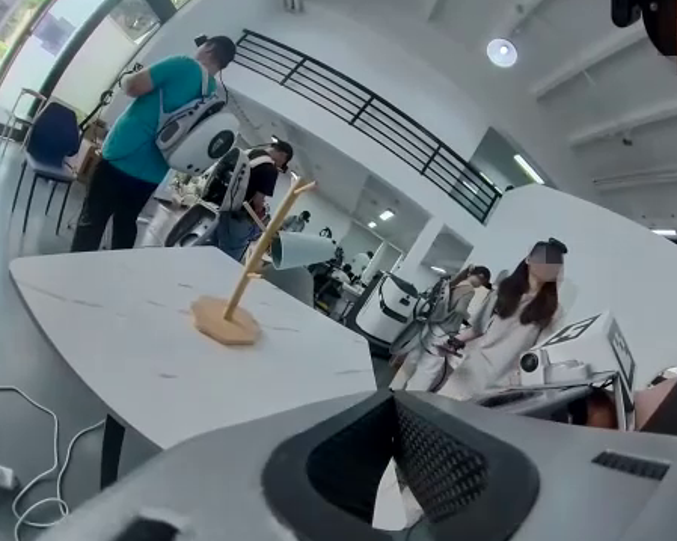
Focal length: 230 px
Where along the depth axis is point (346, 115), counting from the camera, in meters? roughly 3.62 meters
Looking at this photo, what's the depth of point (549, 139), in meters? roughly 2.97 meters
Give the depth of point (257, 369) relative to the camera. I need it in meters. roughly 0.40 meters
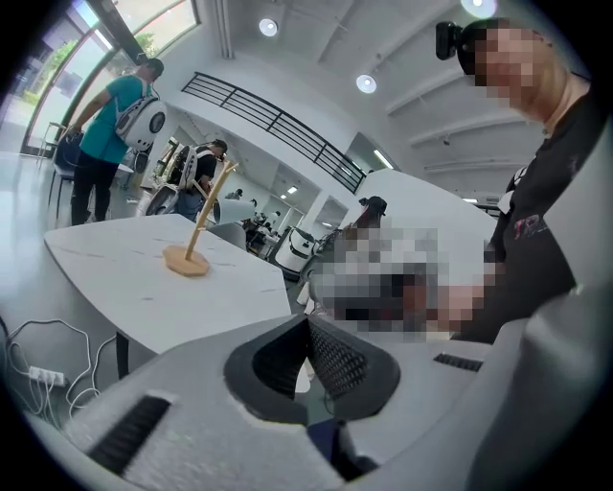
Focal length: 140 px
Where along the depth axis is point (322, 156), counting from the camera, in meters? roughly 3.65 meters
Looking at this photo, what's the depth of point (188, 251), in meters? roughly 0.38 meters
Give the depth of point (411, 214) relative to the camera. I need it in meters. roughly 2.16 meters
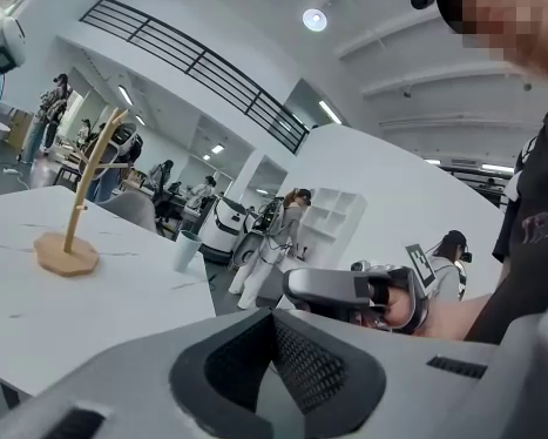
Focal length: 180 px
Where along the depth axis is point (169, 274), counting from the camera, in meters? roughly 0.48 meters
Looking at this photo, what's the depth of point (352, 175), in meters? roughly 2.59 meters
Give the depth of point (202, 304) relative to the camera. I need it in meters. roughly 0.43 meters
